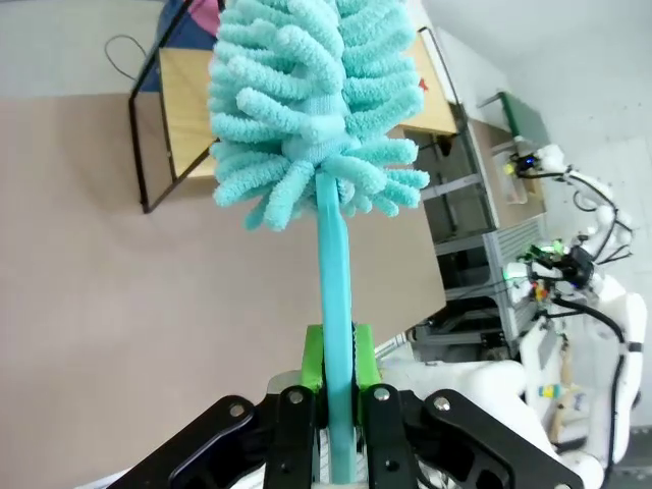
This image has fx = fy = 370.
The camera's distance to the shelf seen at (188, 102) is greater than its distance to the teal duster seen at (311, 102) by 33 cm.
From the viewpoint of this photo, point (411, 369) is 104 cm away.
Depth comparison of point (290, 41) and point (199, 250): the farther is point (199, 250).
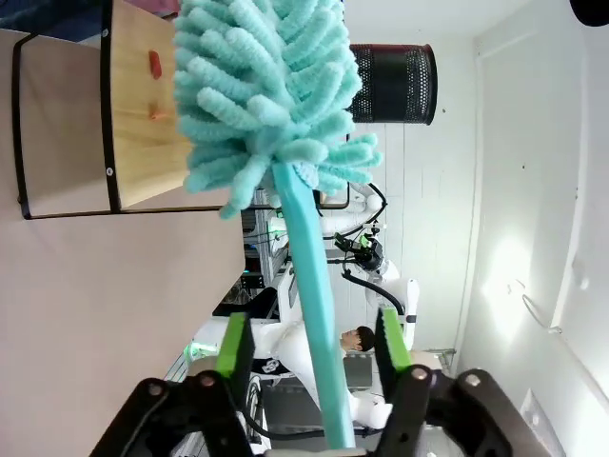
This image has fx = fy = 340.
The camera's distance to point (549, 63) is greater than its distance to point (406, 112) by 166 cm.
From the viewpoint of this photo, the walls seen at (542, 190) is 236 cm away.
Depth comparison of point (359, 419) and point (253, 241): the farther is point (253, 241).
